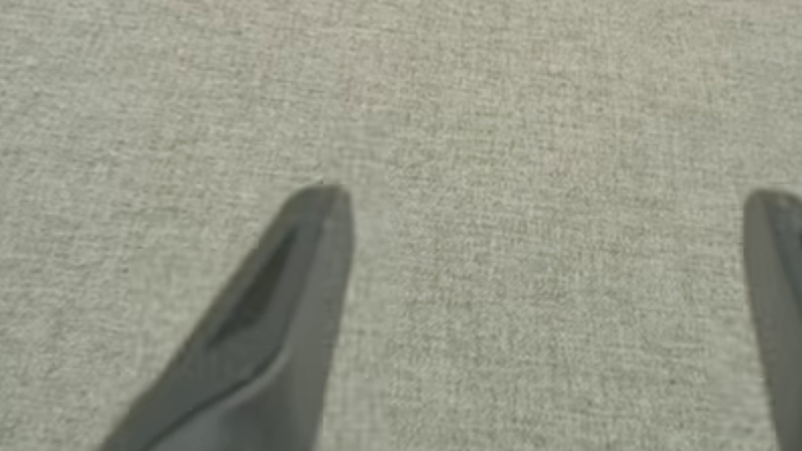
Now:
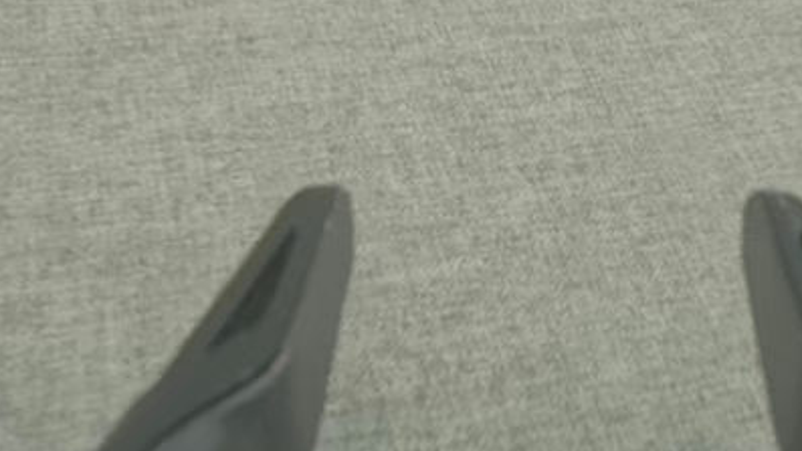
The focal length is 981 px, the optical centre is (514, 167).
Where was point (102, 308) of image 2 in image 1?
[671, 134]
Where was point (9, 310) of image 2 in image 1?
[623, 122]
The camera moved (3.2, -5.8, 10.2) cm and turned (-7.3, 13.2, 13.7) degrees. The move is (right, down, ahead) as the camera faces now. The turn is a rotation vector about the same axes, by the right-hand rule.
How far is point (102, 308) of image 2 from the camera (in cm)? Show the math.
Match in image 1: (671, 134)
Lens distortion: small
Corrected for the turn = (671, 134) rotated by (7.3, -13.2, -13.7) degrees = (419, 0)
Disparity in x = 419 - 102 = 317 px
Pixels from centre = 419 - 514 = -95 px
Depth = (focal length * move right - pixels from centre * move ahead) / disparity = (981 * 3.2 - (-95) * 10.2) / 317 = (3139.2 - (-969)) / 317 = 4108.2 / 317 = 13.0 cm
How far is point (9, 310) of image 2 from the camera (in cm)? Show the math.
Match in image 1: (623, 122)
Lens distortion: small
Corrected for the turn = (623, 122) rotated by (7.3, -13.2, -13.7) degrees = (369, -2)
Disparity in x = 369 - 9 = 360 px
Pixels from centre = 369 - 514 = -145 px
Depth = (focal length * move right - pixels from centre * move ahead) / disparity = (981 * 3.2 - (-145) * 10.2) / 360 = (3139.2 - (-1479)) / 360 = 4618.2 / 360 = 12.8 cm
